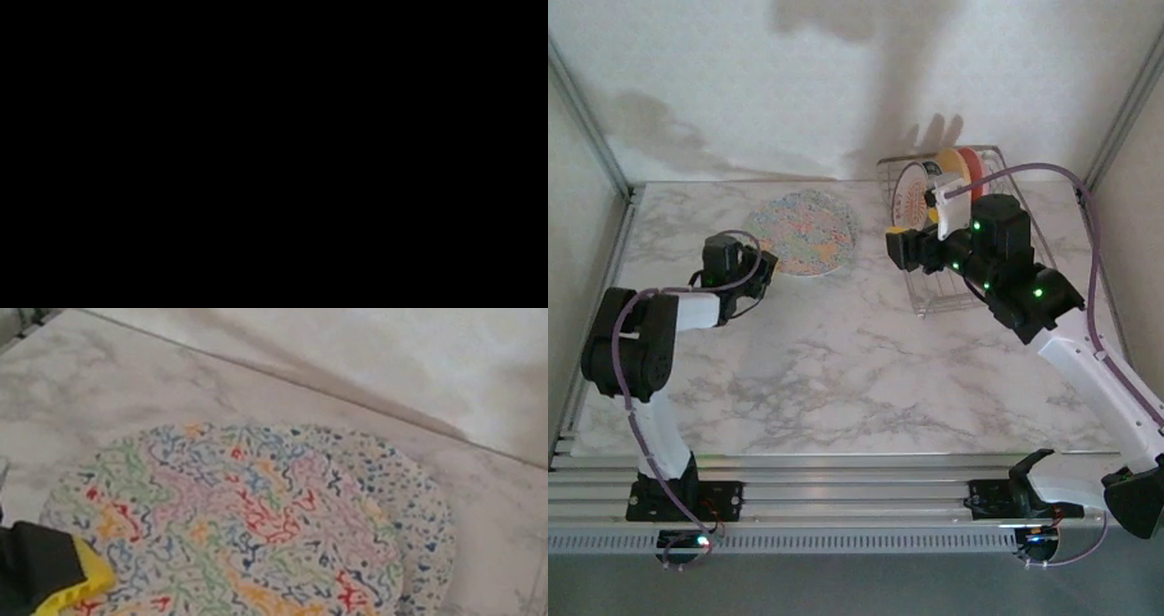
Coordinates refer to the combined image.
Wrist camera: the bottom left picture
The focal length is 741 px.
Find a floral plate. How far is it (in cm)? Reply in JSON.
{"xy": [241, 572], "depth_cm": 51.3}
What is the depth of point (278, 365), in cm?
72.1
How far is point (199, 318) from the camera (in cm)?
74.2
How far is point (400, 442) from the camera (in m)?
0.649
